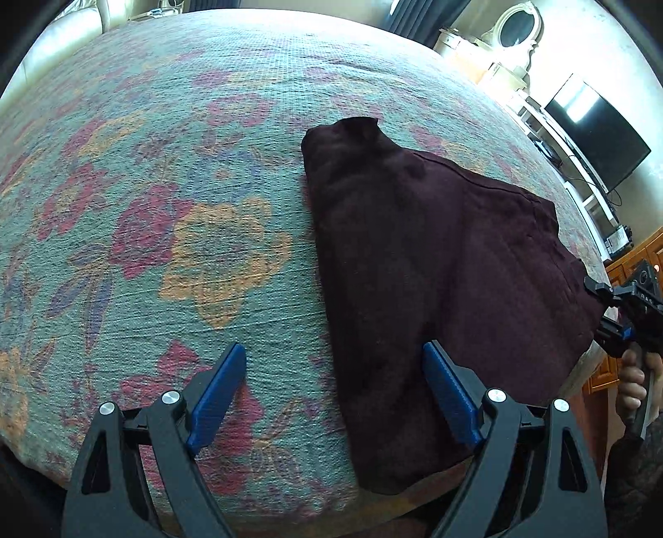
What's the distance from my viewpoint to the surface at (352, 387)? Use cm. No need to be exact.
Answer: It's roughly 10 cm from the lens.
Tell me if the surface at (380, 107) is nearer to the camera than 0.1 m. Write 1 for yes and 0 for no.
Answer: 0
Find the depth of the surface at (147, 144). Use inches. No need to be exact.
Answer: About 5 in.
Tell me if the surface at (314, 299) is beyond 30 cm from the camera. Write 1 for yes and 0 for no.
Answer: 0
